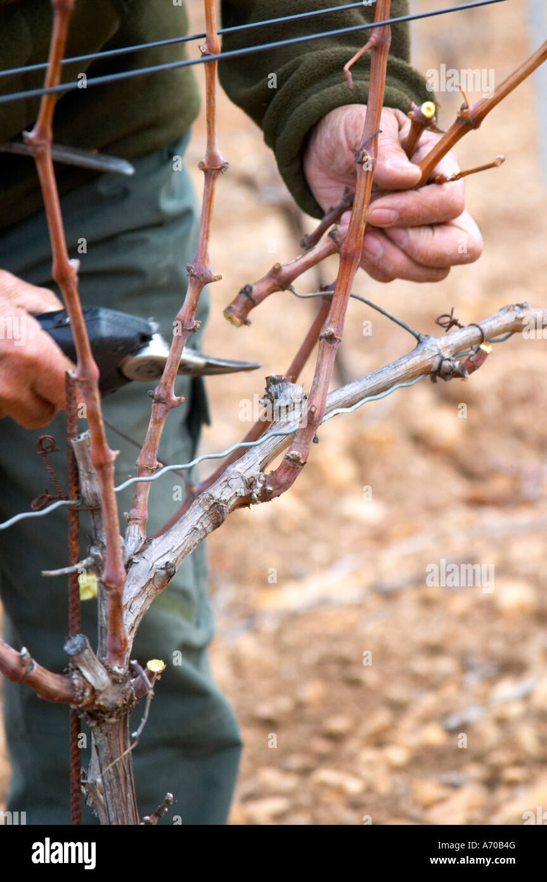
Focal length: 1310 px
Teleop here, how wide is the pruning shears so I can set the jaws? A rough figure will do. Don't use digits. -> Two inches.
